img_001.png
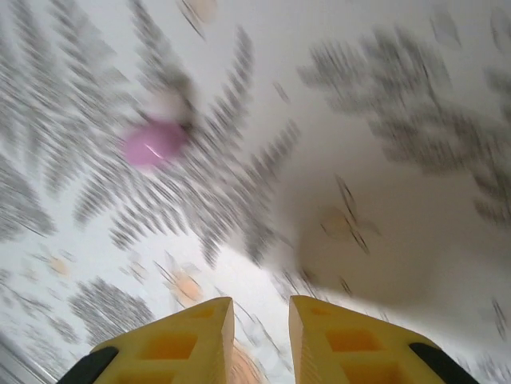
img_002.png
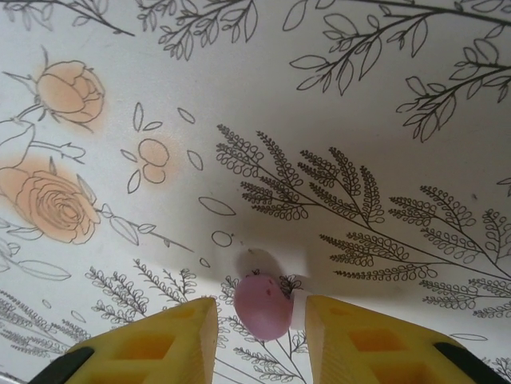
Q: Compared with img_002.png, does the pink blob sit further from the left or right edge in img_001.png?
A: right
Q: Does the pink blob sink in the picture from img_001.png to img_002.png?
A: yes
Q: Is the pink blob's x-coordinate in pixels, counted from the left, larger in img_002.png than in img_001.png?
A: yes
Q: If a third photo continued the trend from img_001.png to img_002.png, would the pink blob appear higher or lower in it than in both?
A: lower
